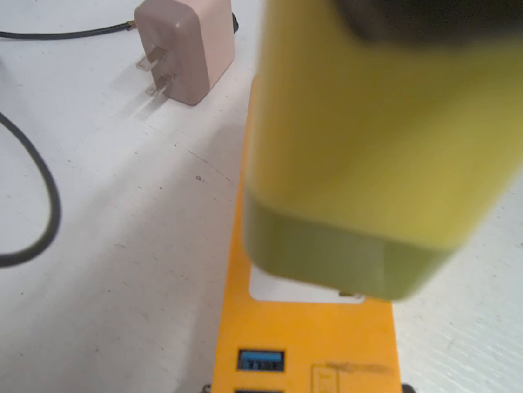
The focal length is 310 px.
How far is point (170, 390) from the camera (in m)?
0.116
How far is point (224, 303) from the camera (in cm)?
9.3
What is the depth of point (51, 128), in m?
0.172
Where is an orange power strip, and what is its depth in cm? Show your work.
Pixel: (306, 340)
Endpoints: (221, 313), (392, 313)
Span in pixels = 392 - 221 = 171 px
Actual span ≈ 4.9 cm
Distance from the camera = focal length · actual span / span in pixels = 310 · 4.9 / 171 = 8.9 cm
